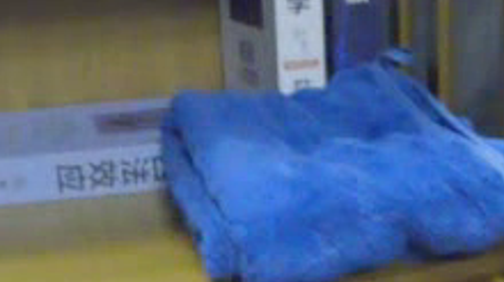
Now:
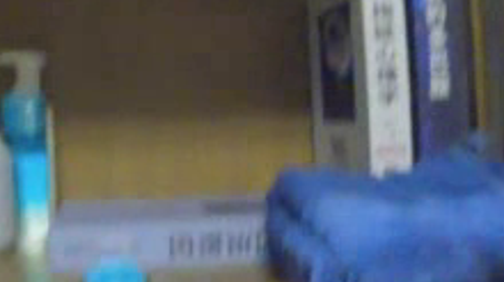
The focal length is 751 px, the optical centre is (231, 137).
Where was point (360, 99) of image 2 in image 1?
[268, 4]
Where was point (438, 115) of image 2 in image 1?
[354, 23]
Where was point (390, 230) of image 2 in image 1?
[292, 191]
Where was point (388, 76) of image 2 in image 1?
out of view
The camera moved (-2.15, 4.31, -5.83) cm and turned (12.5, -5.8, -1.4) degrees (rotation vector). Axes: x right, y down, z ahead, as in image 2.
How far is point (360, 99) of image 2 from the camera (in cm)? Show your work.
Same point in image 1: (268, 4)
Lens distortion: too large to triangulate
Estimated depth ≈ 56.2 cm
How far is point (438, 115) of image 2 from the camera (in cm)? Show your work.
Same point in image 1: (354, 23)
Lens distortion: too large to triangulate
Estimated depth ≈ 53.6 cm
